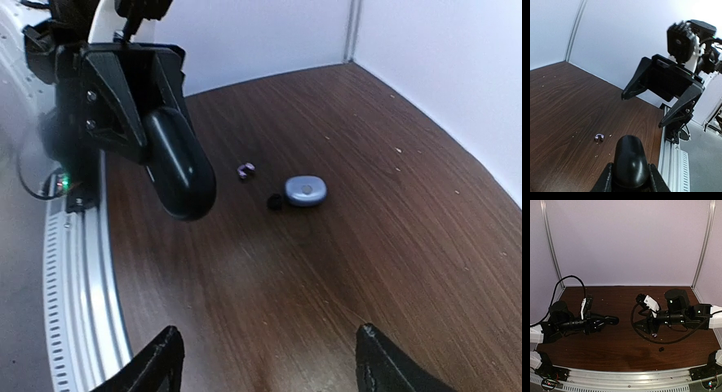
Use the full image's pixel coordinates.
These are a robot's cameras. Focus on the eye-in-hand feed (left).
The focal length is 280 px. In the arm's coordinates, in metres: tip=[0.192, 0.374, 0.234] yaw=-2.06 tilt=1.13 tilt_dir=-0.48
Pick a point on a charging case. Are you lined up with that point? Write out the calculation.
Charging case: at (306, 190)
Where the gripper would land, going straight down: (272, 378)
Gap right in the picture: about 0.053 m
Gap up in the picture: about 0.242 m
Picture right, in the arm's axes = (cos(yaw), sin(yaw)) = (cos(-2.06), sin(-2.06)) = (-0.470, -0.883)
Picture up, in the arm's axes = (-sin(yaw), cos(yaw)) = (0.883, -0.470)
Move = gap right * picture right + gap up * picture up = 0.053 * (-0.470, -0.883) + 0.242 * (0.883, -0.470) = (0.189, -0.161) m
Goal = tip + move = (0.192, 0.374) + (0.189, -0.161) = (0.381, 0.213) m
Length of the move = sqrt(0.189^2 + (-0.161)^2) = 0.248 m
Lined up (within 0.02 m)? 0.248 >= 0.02, so no
